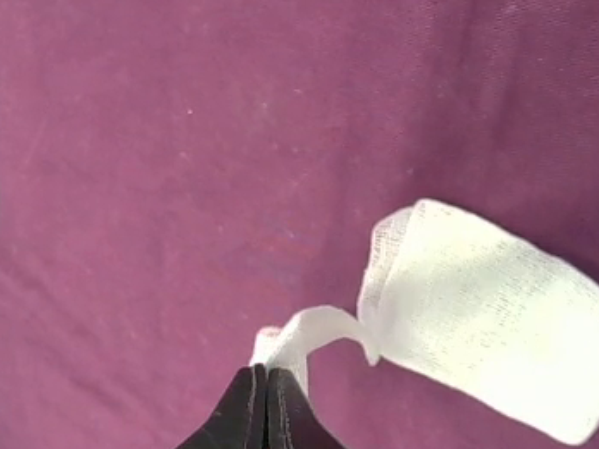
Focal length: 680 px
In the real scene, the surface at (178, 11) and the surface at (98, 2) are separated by 4.1cm, point to point.
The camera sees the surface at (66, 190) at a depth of 30.2cm.
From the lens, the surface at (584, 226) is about 15.9cm away.
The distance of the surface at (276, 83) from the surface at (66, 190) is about 13.9cm.
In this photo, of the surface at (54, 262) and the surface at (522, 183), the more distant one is the surface at (54, 262).
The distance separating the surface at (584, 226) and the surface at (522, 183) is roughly 1.7cm.
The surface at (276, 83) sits 20.6cm from the camera.
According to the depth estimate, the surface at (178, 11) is 22.3cm from the camera.
